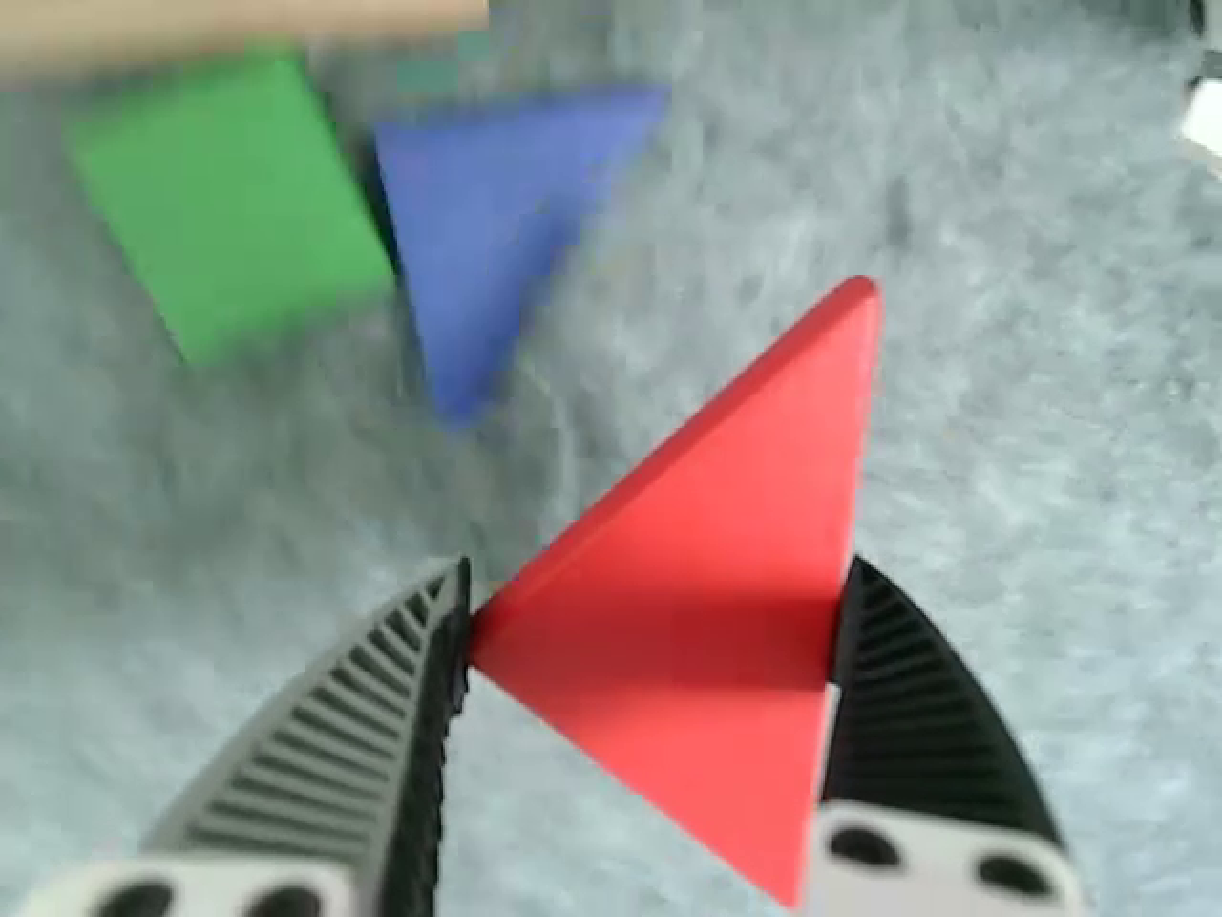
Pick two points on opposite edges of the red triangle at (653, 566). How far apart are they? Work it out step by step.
True size: about 4.0 cm
Endpoints: (547, 550), (838, 594)
Apparent size = sqrt((838 - 547)^2 + (594 - 550)^2) = 294 px
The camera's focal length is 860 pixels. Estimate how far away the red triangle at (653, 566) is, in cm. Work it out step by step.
Depth = focal length * true size / apparent size = 860 * 4.0 / 294 = 11.7 cm
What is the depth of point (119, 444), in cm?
15.1
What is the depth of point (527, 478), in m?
0.16
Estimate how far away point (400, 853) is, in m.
0.08
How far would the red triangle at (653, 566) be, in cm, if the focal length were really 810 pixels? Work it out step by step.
Depth = focal length * true size / apparent size = 810 * 4.0 / 294 = 11.0 cm
